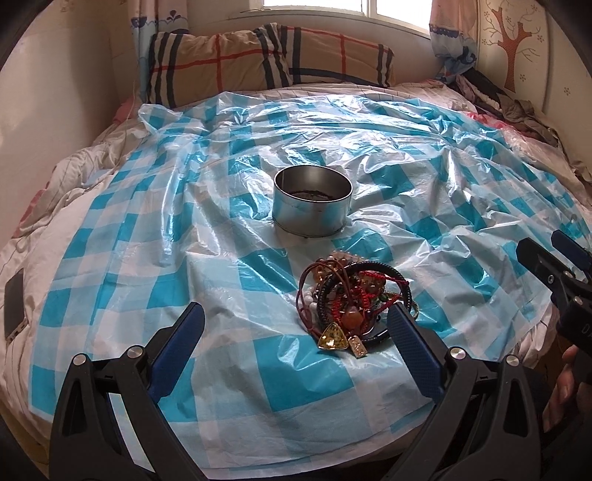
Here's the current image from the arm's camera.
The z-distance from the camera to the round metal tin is 9.7 in.
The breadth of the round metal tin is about 3.6 in.
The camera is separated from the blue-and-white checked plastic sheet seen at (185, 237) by 10.4 in.
